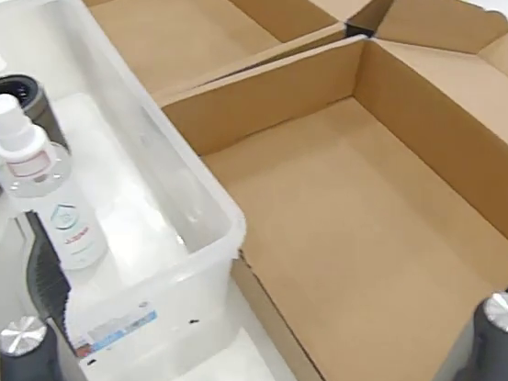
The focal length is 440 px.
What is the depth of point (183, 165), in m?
0.265
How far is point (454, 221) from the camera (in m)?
0.365
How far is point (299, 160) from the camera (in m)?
0.395
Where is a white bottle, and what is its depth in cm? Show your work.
Location: (37, 176)
Endpoints: (15, 202), (70, 161)
Apparent span = sqrt((70 - 15)^2 + (202 - 161)^2) = 69 px
True span: about 3.8 cm
Distance = focal length * true span / apparent span = 440 * 3.8 / 69 = 24.2 cm
